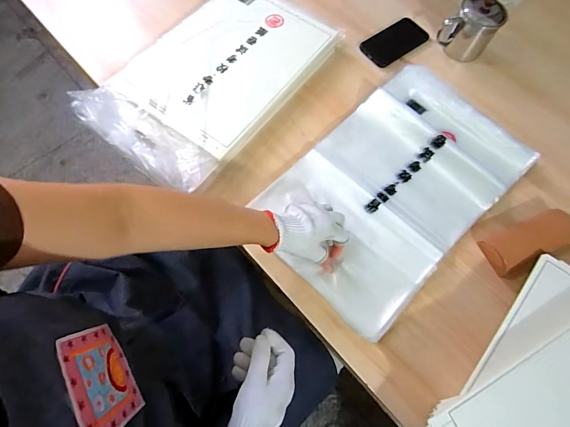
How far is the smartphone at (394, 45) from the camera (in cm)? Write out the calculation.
Opposite edges: (368, 58), (419, 26)
True size across the line of sight ≈ 13.1 cm
Apparent size = √((419 − 368)² + (58 − 26)²) = 60 px
Focal length ≈ 350 px
Depth = focal length × true size / apparent size = 350 × 13.1 / 60 = 76.4 cm
